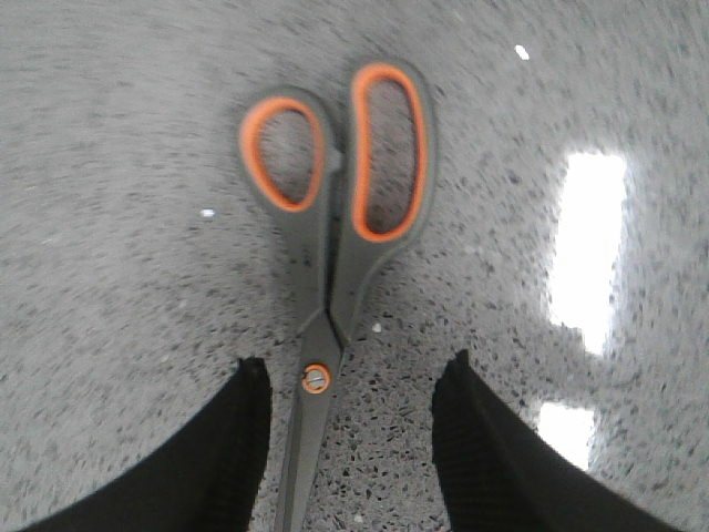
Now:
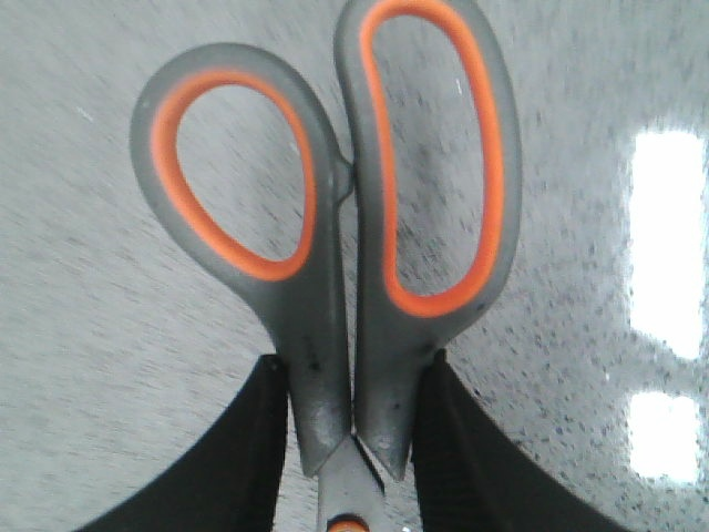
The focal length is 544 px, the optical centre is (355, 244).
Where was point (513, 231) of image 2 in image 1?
moved
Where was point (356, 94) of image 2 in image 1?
moved
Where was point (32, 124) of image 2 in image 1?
out of view
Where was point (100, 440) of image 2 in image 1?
out of view
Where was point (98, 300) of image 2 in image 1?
out of view
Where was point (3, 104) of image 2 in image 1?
out of view
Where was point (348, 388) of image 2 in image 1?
moved
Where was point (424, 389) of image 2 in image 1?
on the gripper
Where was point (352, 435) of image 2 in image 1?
moved
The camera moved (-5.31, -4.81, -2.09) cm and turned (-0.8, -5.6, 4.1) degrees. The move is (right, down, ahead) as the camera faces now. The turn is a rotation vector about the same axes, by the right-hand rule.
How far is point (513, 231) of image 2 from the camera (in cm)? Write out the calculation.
Same point in image 1: it moved, so can't triangulate
Depth ≈ 10.8 cm
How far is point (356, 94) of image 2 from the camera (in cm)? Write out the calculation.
Same point in image 1: it moved, so can't triangulate
Depth ≈ 10.5 cm
